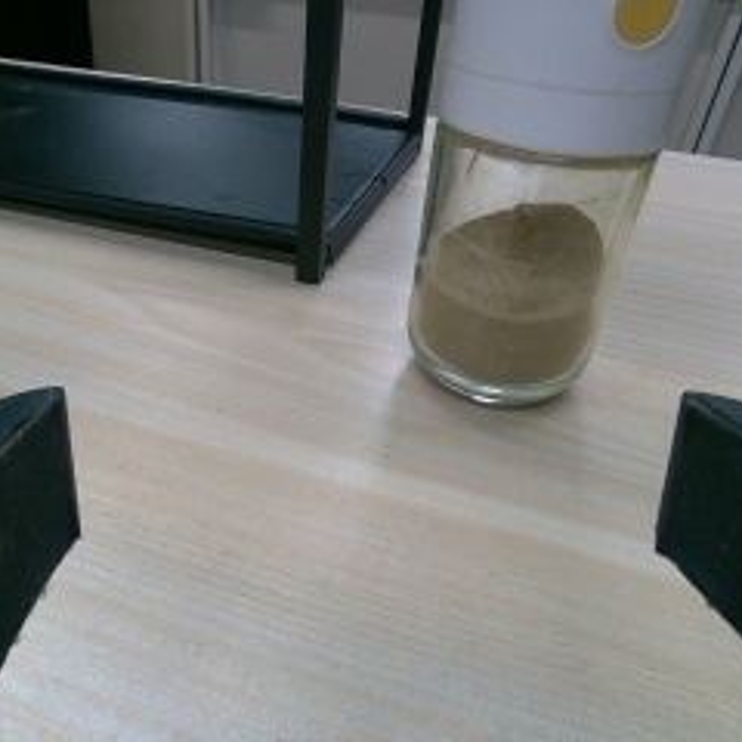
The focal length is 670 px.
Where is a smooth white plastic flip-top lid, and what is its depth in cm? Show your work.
Pixel: (564, 69)
Opposite edges: (443, 78), (684, 78)
Size in pixels = 684 − 443 = 241 px
True size ≈ 5.7 cm
Depth = focal length × true size / size in pixels = 670 × 5.7 / 241 = 15.8 cm
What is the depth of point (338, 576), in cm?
15.8
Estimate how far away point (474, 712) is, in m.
0.13
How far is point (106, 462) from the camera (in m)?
0.19
